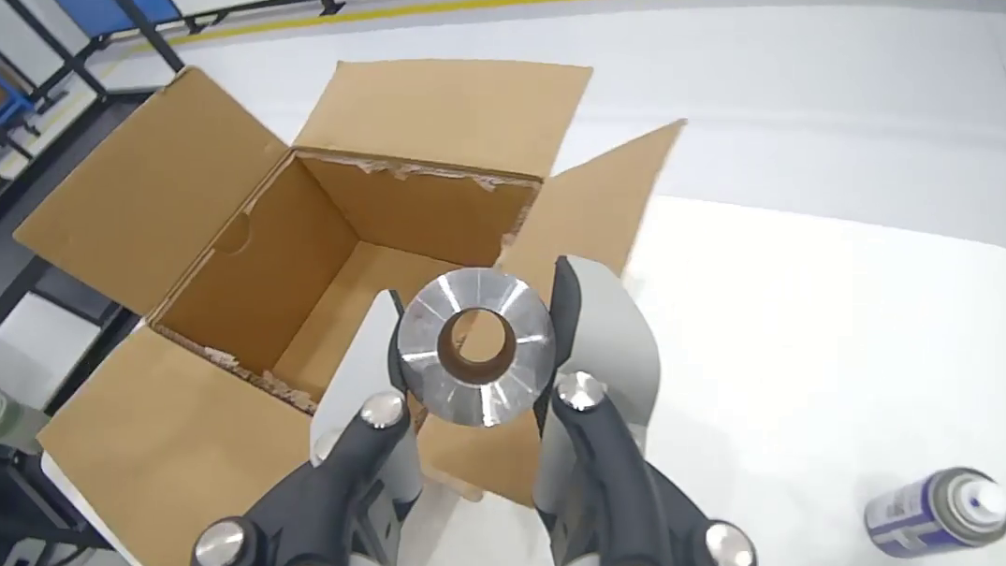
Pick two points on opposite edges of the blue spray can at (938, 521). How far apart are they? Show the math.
Real span ≈ 4.5 cm
Edge pixels: (931, 474), (943, 552)
Span in pixels = sqrt((943 - 931)^2 + (552 - 474)^2) = 79 px
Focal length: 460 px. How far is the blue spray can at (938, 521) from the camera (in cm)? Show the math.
Depth = focal length * real span / span in pixels = 460 * 4.5 / 79 = 26.2 cm
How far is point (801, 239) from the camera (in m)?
0.441
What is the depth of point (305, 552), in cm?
6.4
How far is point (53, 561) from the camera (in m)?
1.227
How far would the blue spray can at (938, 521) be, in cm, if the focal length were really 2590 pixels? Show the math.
Depth = focal length * real span / span in pixels = 2590 * 4.5 / 79 = 147.5 cm
